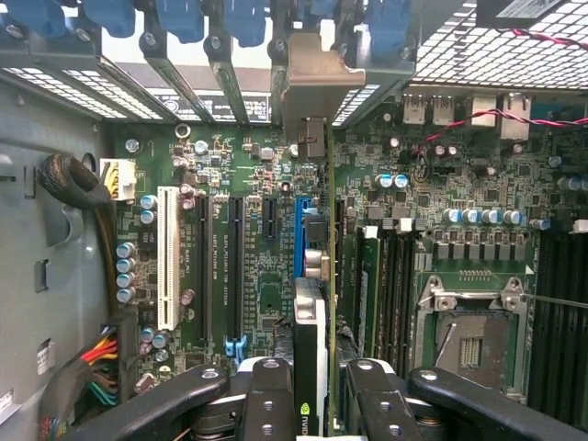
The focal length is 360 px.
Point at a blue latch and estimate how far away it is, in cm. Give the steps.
Location: (178, 18)
Edges: (160, 22), (203, 22)
Span in pixels = 203 - 160 = 43 px
Real span ~ 1.2 cm
Distance = focal length * real span / span in pixels = 360 * 1.2 / 43 = 10.0 cm
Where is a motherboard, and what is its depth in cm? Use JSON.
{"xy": [248, 267], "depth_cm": 22.9}
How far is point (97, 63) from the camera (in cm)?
12.1
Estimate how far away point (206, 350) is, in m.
0.232
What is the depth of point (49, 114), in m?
0.166
